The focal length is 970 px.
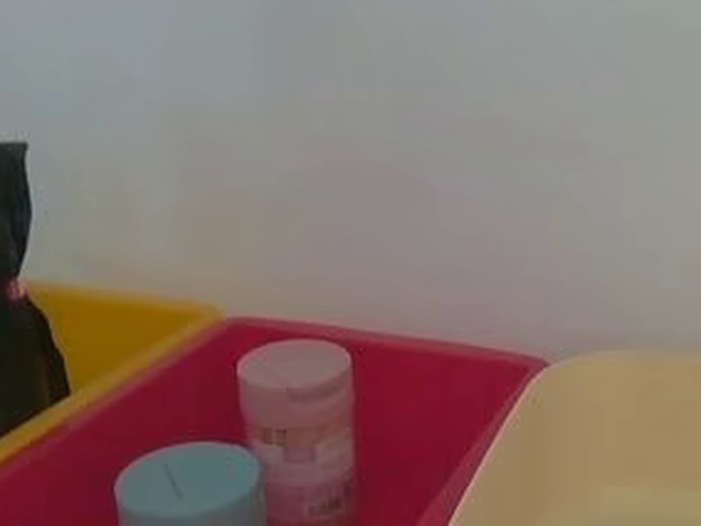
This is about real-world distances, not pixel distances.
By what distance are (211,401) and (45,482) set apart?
10.8 centimetres

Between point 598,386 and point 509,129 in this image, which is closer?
point 598,386

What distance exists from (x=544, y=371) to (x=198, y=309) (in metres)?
0.194

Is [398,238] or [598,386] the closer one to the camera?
[598,386]

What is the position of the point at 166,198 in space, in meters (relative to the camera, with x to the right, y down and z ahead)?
(-0.104, -0.035, 0.581)

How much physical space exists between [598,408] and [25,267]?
0.385 meters

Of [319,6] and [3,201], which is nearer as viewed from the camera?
[3,201]

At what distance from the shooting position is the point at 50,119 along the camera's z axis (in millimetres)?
598

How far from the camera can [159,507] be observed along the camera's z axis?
32.1 cm

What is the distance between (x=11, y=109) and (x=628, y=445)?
40.8cm

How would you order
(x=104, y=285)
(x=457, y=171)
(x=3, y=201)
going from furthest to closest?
(x=104, y=285)
(x=457, y=171)
(x=3, y=201)

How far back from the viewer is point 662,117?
0.449 meters

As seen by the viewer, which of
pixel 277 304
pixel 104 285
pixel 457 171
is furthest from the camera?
pixel 104 285

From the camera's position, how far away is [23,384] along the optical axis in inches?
18.99

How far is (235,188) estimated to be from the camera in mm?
559

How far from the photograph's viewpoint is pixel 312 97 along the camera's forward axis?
523mm

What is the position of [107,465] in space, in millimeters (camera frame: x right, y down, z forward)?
(-102, 87, 420)

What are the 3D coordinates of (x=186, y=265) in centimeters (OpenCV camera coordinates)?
(-9.5, 0.3, 59.0)

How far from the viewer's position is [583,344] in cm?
49.5

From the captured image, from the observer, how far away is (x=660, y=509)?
16.76 inches

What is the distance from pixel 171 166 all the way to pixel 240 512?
0.952 ft

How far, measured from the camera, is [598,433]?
1.414ft

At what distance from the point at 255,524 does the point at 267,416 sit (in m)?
0.080
